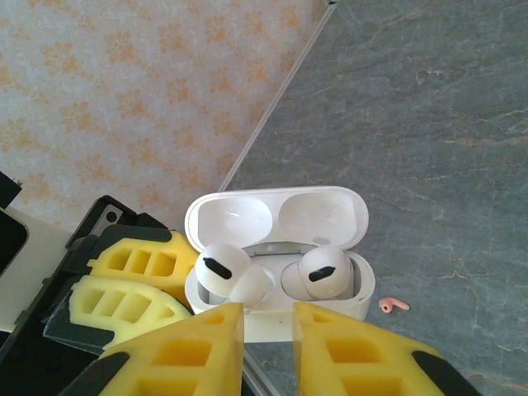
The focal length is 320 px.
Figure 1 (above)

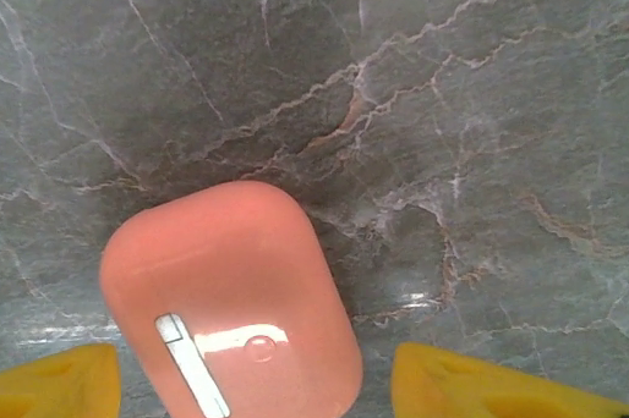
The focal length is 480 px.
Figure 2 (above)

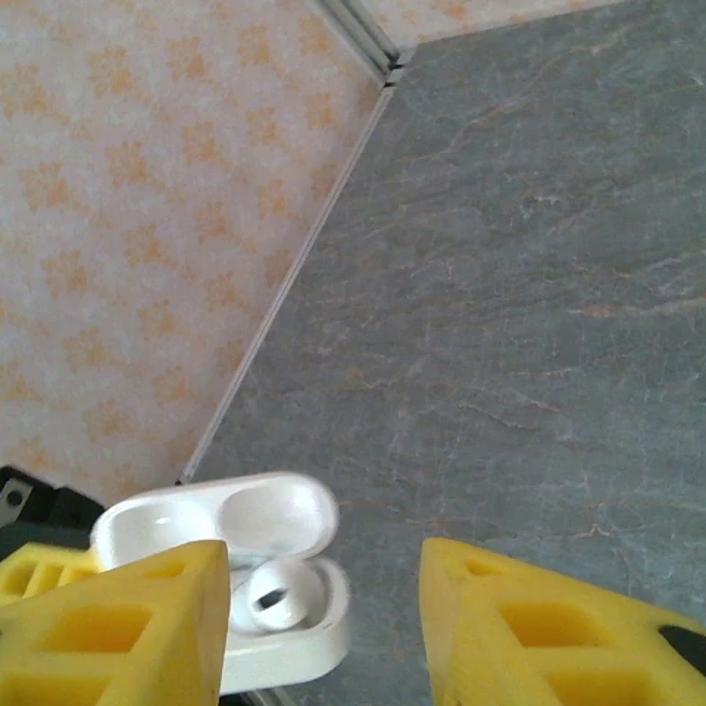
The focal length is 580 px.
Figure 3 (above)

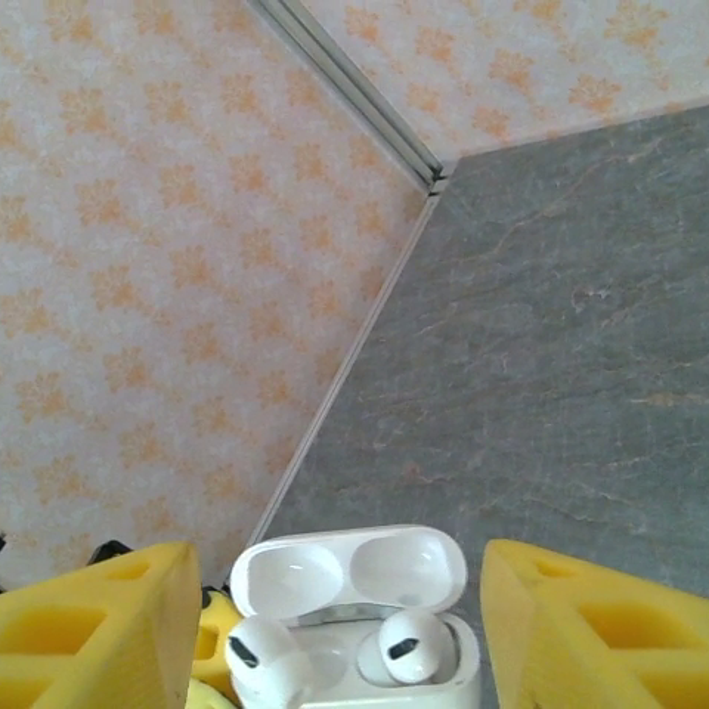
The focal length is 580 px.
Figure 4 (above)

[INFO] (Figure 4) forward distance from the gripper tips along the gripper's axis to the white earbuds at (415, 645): 0.02 m
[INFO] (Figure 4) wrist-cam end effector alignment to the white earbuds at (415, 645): Right: 0.02 m, down: 0.05 m
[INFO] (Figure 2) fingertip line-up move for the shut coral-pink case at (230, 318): Left: 0.00 m, up: 0.01 m
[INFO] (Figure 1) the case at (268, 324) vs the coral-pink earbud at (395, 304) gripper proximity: The case
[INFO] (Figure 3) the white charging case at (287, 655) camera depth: 0.13 m
